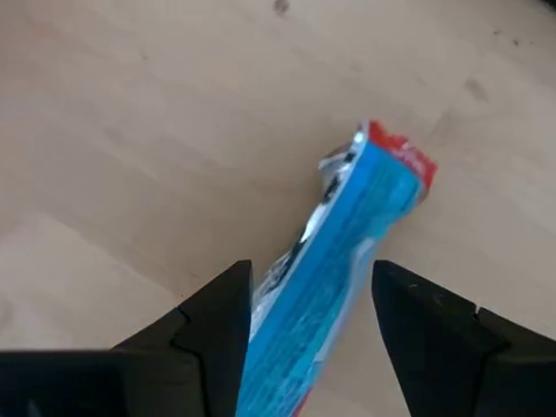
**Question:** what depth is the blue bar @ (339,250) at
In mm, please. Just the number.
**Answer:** 96

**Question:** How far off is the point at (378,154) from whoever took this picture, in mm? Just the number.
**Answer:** 93

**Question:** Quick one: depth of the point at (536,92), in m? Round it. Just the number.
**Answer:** 0.13

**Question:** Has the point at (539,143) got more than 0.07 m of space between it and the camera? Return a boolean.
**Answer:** True

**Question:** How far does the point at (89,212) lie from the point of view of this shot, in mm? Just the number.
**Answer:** 124

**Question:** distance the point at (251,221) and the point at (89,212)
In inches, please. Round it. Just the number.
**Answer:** 2

